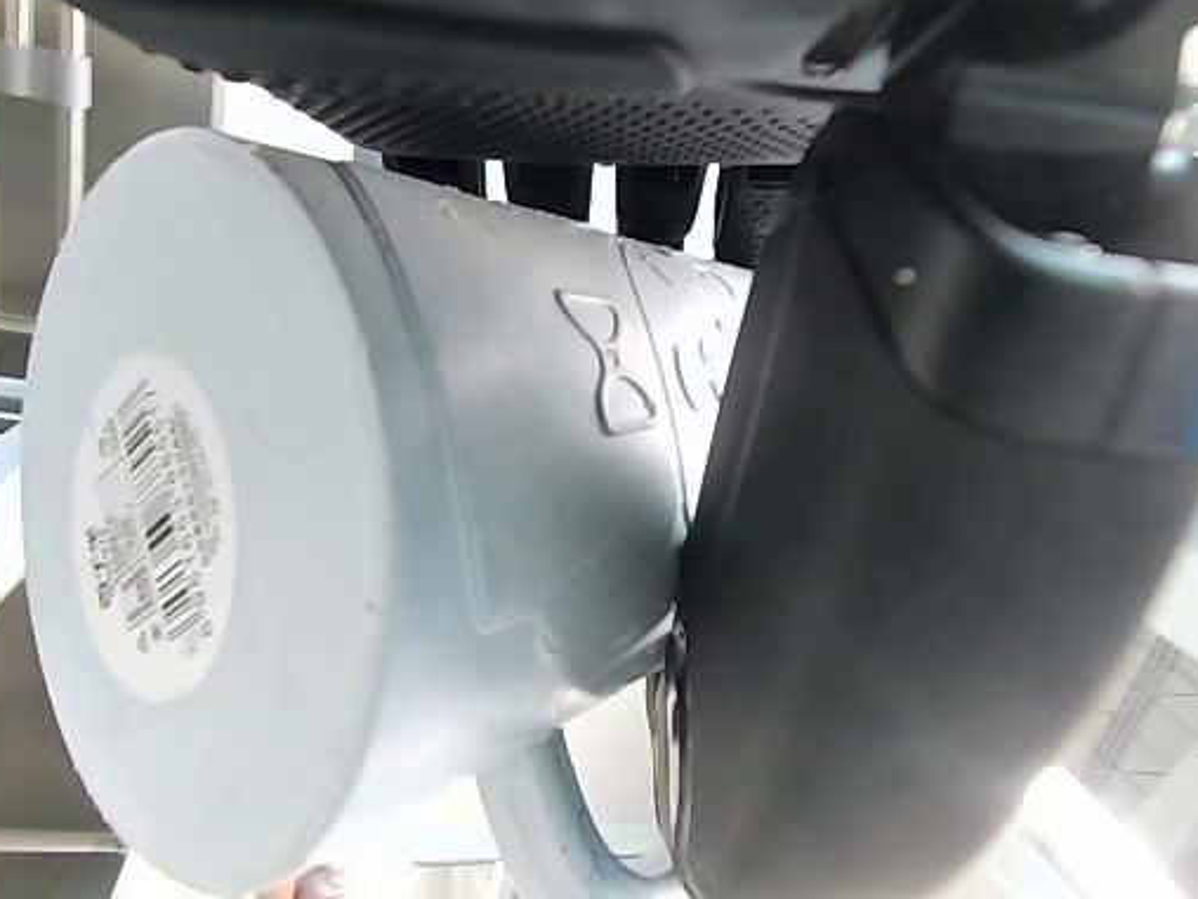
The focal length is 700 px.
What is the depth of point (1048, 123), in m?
0.051
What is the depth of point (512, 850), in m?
0.077
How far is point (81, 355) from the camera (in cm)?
7.6
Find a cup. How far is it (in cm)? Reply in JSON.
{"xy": [369, 428], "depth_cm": 5.3}
